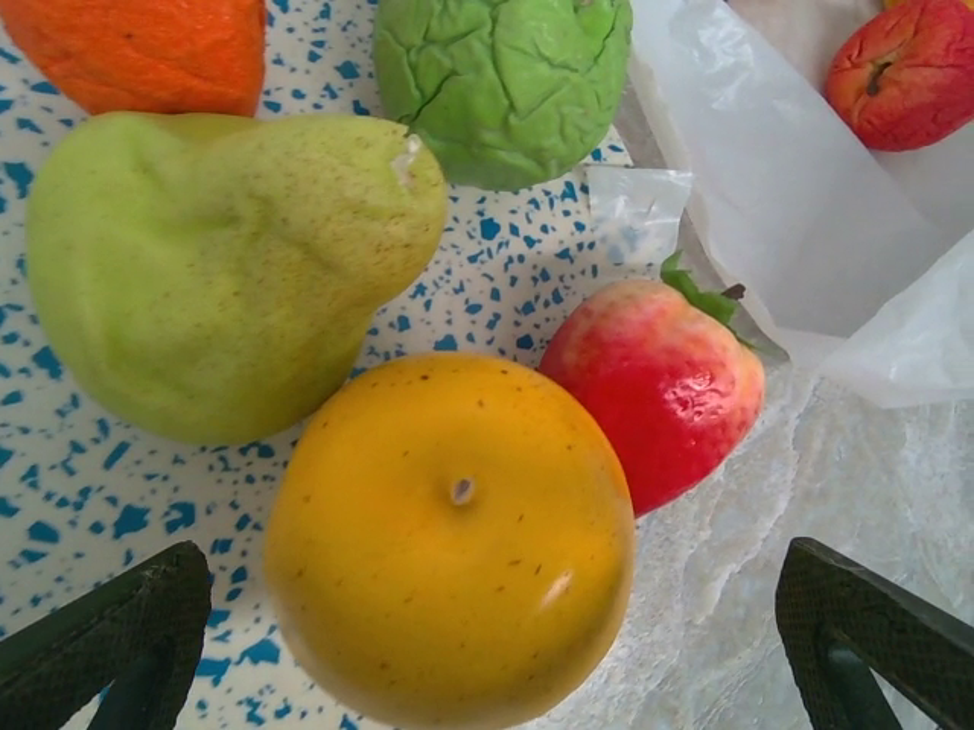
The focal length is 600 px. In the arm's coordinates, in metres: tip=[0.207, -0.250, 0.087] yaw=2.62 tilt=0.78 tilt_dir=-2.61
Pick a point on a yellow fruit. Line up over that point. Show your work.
Yellow fruit: at (451, 540)
Where the gripper would land: (493, 573)
Gap right in the image ≈ -0.007 m
Gap up in the image ≈ 0.005 m
Image right, in the arm's axes = (cos(yaw), sin(yaw)) = (cos(2.62), sin(2.62)) = (-0.867, 0.498)
Image up, in the arm's axes = (-sin(yaw), cos(yaw)) = (-0.498, -0.867)
Move = gap right × image right + gap up × image up = -0.007 × (-0.867, 0.498) + 0.005 × (-0.498, -0.867) = (0.004, -0.008) m
New position = tip + move = (0.207, -0.250) + (0.004, -0.008) = (0.211, -0.258) m
Length of the move = √(0.004² + (-0.008)²) = 0.009 m
Lined up before moving (within 0.02 m)? 0.009 < 0.02, so yes
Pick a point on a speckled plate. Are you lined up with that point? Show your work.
Speckled plate: at (525, 282)
Where the gripper would land: (493, 573)
Gap right in the image ≈ 0.049 m
Gap up in the image ≈ 0.078 m
Image right, in the arm's axes = (cos(yaw), sin(yaw)) = (cos(2.62), sin(2.62)) = (-0.867, 0.498)
Image up, in the arm's axes = (-sin(yaw), cos(yaw)) = (-0.498, -0.867)
Move = gap right × image right + gap up × image up = 0.049 × (-0.867, 0.498) + 0.078 × (-0.498, -0.867) = (-0.081, -0.043) m
New position = tip + move = (0.207, -0.250) + (-0.081, -0.043) = (0.126, -0.293) m
Length of the move = √((-0.081)² + (-0.043)²) = 0.092 m
Lined up (within 0.02 m)? 0.092 ≥ 0.02, so no
